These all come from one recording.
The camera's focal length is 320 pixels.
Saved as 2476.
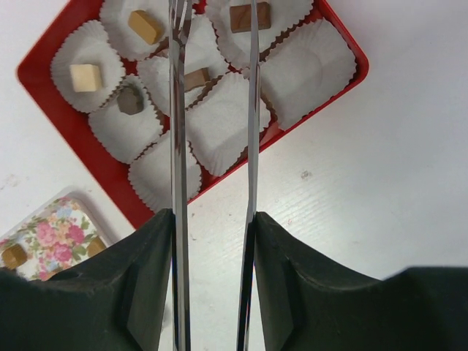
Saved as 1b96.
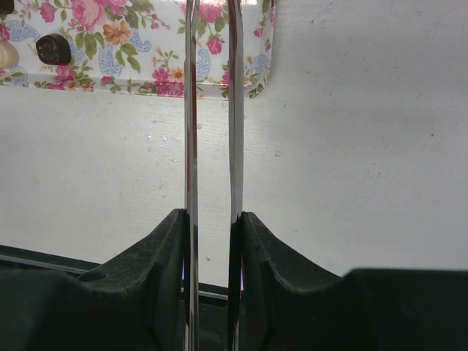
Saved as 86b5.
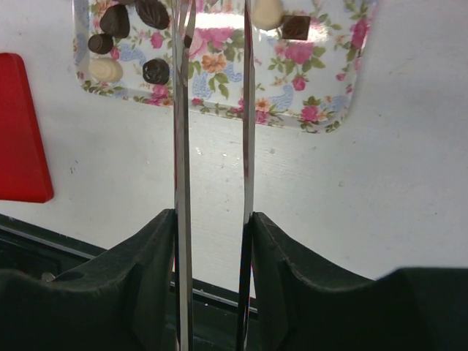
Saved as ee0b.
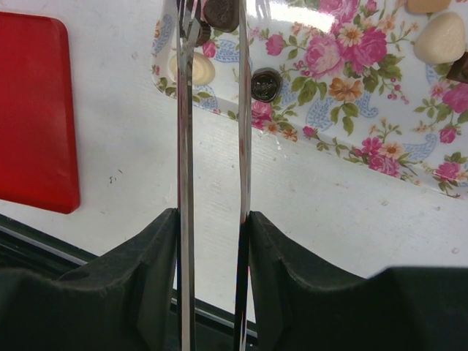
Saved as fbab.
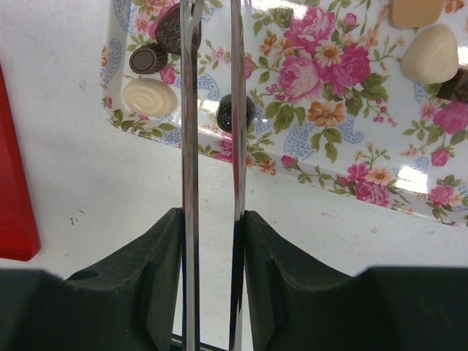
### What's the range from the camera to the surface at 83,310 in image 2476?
Around 0.047 m.

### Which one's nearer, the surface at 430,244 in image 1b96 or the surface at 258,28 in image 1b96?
The surface at 258,28 in image 1b96 is the nearer one.

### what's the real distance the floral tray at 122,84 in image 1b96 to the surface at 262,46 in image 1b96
Roughly 0.129 m in a straight line.

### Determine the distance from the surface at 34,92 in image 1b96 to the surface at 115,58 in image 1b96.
It comes to 0.102 m.

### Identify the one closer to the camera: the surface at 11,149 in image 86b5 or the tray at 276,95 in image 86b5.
The tray at 276,95 in image 86b5 is nearer.

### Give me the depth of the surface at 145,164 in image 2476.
About 0.341 m from the camera.

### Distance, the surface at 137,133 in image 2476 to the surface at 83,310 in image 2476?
My estimate is 0.305 m.

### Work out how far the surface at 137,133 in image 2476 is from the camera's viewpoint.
Looks like 0.334 m.

